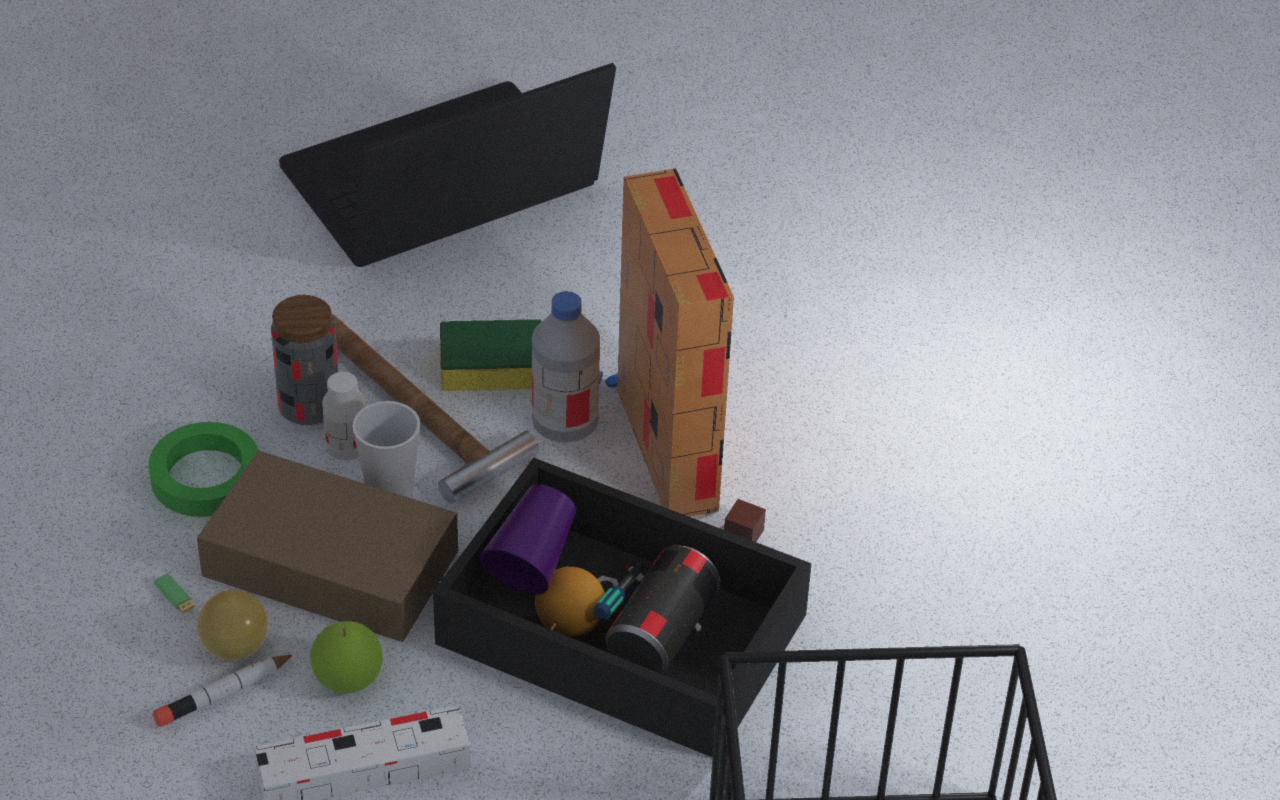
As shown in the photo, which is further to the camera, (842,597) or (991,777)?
(842,597)

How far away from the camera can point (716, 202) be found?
10.020 ft

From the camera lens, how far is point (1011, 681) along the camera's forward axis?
2.335 m

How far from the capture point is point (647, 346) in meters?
2.653

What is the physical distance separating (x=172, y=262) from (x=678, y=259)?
690 millimetres

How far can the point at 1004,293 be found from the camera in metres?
2.957

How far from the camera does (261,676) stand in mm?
2530

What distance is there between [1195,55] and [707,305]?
3.411ft

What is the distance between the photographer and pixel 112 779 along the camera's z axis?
8.042 feet

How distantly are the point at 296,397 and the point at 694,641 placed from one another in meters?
0.494

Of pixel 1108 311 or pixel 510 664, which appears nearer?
pixel 510 664

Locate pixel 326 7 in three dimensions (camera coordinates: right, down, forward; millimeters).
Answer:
(-384, -481, 3297)

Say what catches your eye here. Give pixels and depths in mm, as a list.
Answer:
- bottle [565,372]: 2705 mm
- sponge [486,354]: 2811 mm

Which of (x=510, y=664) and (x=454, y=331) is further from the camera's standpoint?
(x=454, y=331)

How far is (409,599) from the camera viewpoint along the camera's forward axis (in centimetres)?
255.8

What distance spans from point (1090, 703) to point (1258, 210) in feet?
2.553

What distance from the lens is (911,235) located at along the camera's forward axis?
302.3cm

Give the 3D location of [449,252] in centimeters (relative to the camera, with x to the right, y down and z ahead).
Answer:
(-21.1, -16.3, 298.1)
